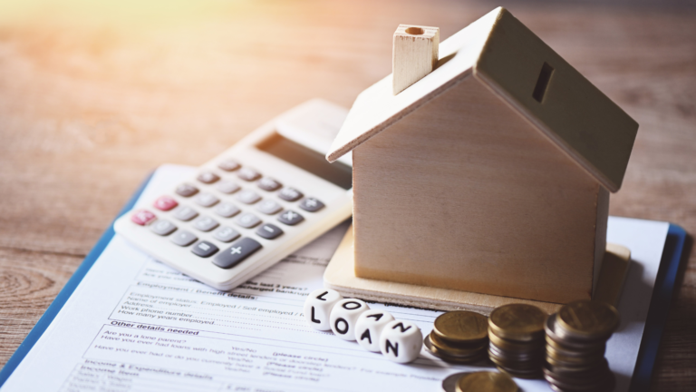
the house model roof at <514, 86> depth from viewpoint: 338 millimeters
Euclidean the plus key at <236, 252>–the calculator keypad at <229, 212>: 28 millimeters
farther one between the calculator keypad at <229, 212> and the wooden house model at <484, 166>: the calculator keypad
the calculator at <250, 201> distance from lens: 431 millimeters
point-to-point distance the calculator at <250, 201>–the house model roof at <514, 86>: 138 millimeters
